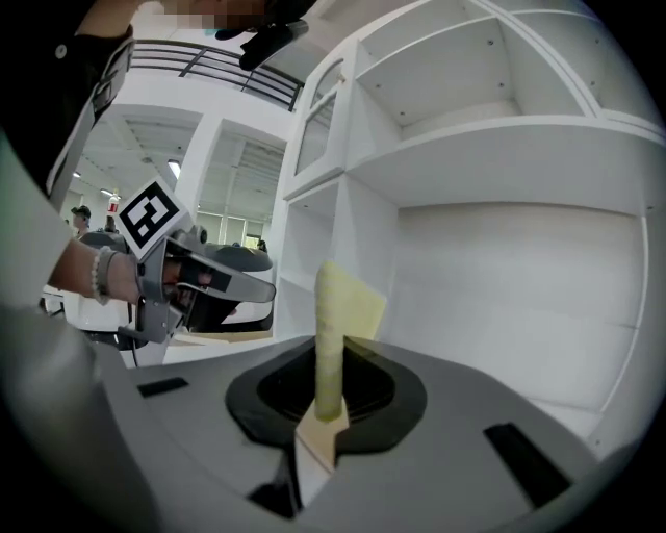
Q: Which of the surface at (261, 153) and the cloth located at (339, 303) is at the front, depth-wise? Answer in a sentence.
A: Between the surface at (261, 153) and the cloth located at (339, 303), the one closer to the camera is the cloth located at (339, 303).
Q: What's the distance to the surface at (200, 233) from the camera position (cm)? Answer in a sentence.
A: The distance between the lens and the surface at (200, 233) is 15.1 cm.
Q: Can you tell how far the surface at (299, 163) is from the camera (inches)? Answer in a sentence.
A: The z-distance from the camera to the surface at (299, 163) is 17.8 in.
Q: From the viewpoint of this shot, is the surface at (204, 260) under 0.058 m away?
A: no
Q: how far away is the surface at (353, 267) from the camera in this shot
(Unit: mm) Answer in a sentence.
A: The estimated depth of the surface at (353, 267) from the camera is 335 mm.
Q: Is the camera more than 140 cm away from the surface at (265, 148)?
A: yes
